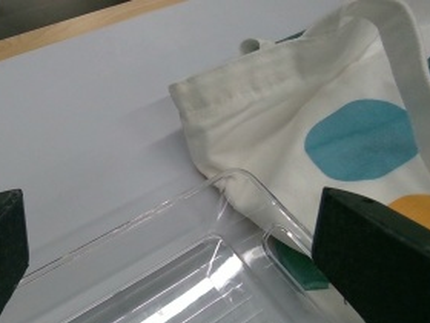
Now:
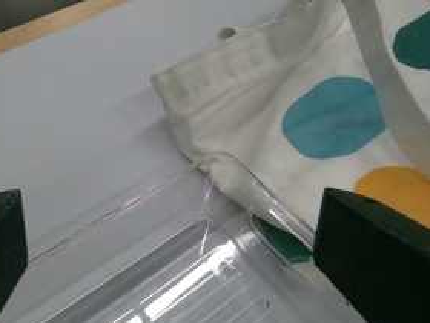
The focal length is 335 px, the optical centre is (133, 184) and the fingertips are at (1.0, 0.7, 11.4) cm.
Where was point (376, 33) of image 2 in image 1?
[412, 57]
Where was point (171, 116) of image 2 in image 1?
[187, 127]
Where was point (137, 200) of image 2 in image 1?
[149, 215]
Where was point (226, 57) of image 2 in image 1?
[251, 70]
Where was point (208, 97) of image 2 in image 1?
[229, 110]
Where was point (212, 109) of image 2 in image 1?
[232, 123]
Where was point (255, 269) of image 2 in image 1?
[266, 294]
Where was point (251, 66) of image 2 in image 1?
[275, 82]
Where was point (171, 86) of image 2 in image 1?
[191, 96]
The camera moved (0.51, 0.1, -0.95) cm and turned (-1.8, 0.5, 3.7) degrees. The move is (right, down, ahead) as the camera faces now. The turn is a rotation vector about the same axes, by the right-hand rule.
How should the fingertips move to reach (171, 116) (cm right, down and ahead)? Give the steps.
Same point in image 1: (187, 127)
Lens distortion: small
With the camera's turn undone = (187, 127) rotated by (1.8, -0.5, -3.7) degrees = (180, 113)
Disparity in x = 180 - 171 = 9 px, too small to triangulate
Depth by eye ≈ 28.0 cm
Right of the camera = (x - centre x) * depth / focal length = (171 - 133) * 28.0 / 335 = 3.2 cm
Down from the camera = (y - centre y) * depth / focal length = (116 - 184) * 28.0 / 335 = -5.7 cm
From the fingertips = (right, down, depth) - fingertips = (3.2, -5.7, 28.0) - (1.0, 0.7, 11.4) = (2.2, -6.4, 16.6) cm
Between the fingers? no
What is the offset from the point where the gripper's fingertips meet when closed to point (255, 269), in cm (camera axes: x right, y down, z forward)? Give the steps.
Same point in image 1: (266, 294)
Lens distortion: small
With the camera's turn undone = (266, 294) rotated by (1.8, -0.5, -3.7) degrees = (268, 274)
Disparity in x = 268 - 255 = 13 px
Pixels from centre = 268 - 133 = 135 px
Depth = (focal length * move right - pixels from centre * move ahead) / disparity = (335 * 0.51 - 135 * (-0.95)) / 13 = (170.85 - (-128.25)) / 13 = 299.1 / 13 = 23.0 cm
Right of the camera = (x - centre x) * depth / focal length = (255 - 133) * 23.0 / 335 = 8.4 cm
Down from the camera = (y - centre y) * depth / focal length = (269 - 184) * 23.0 / 335 = 5.8 cm
From the fingertips = (right, down, depth) - fingertips = (8.4, 5.8, 23.0) - (1.0, 0.7, 11.4) = (7.4, 5.1, 11.6) cm
Between the fingers? no
